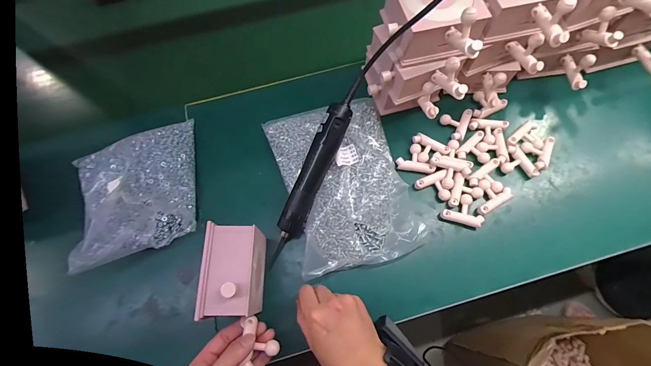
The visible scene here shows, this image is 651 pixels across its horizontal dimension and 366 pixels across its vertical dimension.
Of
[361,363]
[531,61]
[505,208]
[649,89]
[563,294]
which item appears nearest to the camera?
[361,363]

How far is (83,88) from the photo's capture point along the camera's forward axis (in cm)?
51.4

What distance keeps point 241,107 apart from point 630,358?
1.212 m

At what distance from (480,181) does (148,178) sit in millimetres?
503

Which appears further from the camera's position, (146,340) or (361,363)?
(146,340)

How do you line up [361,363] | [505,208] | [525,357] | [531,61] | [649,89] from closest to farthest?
[361,363]
[531,61]
[505,208]
[649,89]
[525,357]

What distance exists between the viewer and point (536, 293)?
1075 mm

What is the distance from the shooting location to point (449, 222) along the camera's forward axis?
1.510 feet

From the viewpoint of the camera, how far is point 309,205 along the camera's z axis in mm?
434

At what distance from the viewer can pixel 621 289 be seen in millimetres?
973

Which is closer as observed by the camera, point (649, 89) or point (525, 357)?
point (649, 89)

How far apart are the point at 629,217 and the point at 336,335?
0.481 metres

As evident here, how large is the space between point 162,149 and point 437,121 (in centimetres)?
44.7

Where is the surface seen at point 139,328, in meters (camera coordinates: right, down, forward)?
(-0.257, 0.202, 0.417)

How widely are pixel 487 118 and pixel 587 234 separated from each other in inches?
9.03

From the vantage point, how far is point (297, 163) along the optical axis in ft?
1.556

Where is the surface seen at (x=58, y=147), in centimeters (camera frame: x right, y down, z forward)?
(-47.5, -6.4, 53.7)

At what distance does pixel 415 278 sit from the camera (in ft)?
1.432

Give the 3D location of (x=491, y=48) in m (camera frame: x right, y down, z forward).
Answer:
(0.243, -0.196, 0.439)

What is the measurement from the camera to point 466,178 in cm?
47.5

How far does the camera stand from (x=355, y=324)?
0.335 m

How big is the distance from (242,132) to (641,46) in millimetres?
689

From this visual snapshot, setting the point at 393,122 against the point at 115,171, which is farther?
the point at 393,122
